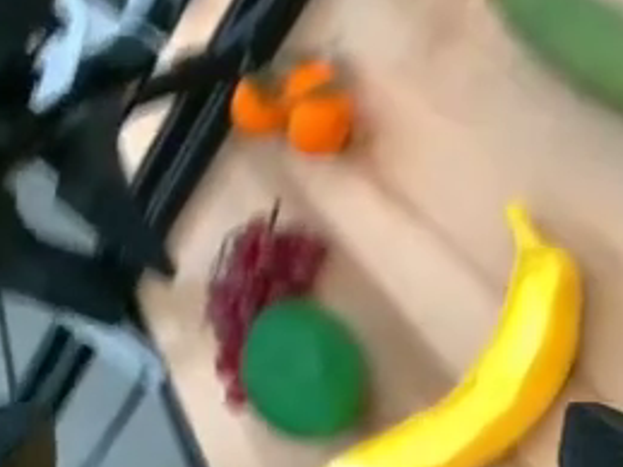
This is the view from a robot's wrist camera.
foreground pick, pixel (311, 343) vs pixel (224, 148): pixel (311, 343)
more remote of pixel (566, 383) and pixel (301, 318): pixel (301, 318)
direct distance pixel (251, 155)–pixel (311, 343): 22 centimetres
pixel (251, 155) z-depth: 60 centimetres
